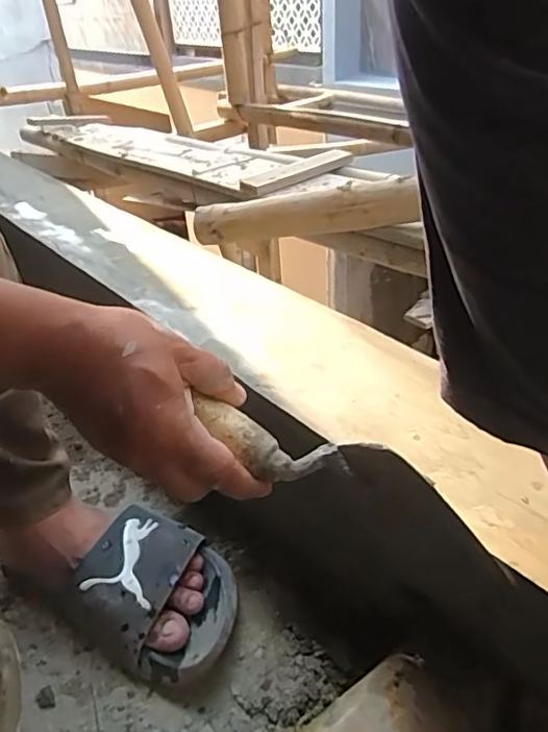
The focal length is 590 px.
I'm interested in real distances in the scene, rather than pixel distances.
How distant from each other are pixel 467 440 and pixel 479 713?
0.165m

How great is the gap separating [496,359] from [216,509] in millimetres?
409

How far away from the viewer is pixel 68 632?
1.751ft

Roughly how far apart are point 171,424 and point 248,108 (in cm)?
188.3

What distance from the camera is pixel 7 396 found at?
48.3cm

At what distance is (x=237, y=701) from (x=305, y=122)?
167.8cm

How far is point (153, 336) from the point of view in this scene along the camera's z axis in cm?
33.0

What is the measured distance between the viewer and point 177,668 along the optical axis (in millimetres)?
475

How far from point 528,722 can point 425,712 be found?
59mm

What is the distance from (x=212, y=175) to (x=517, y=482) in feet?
3.291

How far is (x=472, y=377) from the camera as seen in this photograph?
265 millimetres

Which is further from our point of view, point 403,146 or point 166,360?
point 403,146

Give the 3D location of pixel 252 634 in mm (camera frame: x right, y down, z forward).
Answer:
(-18, 231, 505)

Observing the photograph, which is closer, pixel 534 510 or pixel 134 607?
pixel 534 510

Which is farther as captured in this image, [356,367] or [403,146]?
[403,146]

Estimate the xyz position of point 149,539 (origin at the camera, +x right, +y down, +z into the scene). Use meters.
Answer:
(-0.114, 0.159, 0.537)

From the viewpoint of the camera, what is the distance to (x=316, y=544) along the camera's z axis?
512mm

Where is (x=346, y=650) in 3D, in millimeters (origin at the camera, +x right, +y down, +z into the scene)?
(57, 222, 459)

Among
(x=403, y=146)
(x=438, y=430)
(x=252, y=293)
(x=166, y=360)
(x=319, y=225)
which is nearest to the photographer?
(x=166, y=360)

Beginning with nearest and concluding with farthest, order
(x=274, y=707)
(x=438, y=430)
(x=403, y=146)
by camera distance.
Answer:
(x=438, y=430) < (x=274, y=707) < (x=403, y=146)

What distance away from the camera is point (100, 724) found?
0.469 meters

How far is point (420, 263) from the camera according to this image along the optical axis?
0.853 meters

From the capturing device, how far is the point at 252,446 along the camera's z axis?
0.347 meters
